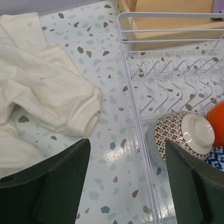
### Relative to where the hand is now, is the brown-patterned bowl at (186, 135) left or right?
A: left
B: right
B: right

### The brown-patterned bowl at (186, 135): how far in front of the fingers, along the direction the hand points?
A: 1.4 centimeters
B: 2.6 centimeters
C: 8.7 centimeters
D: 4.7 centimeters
C: 8.7 centimeters

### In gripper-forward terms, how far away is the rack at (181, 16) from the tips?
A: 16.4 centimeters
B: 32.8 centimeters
B: 32.8 centimeters

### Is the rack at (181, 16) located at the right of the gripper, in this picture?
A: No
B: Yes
B: Yes

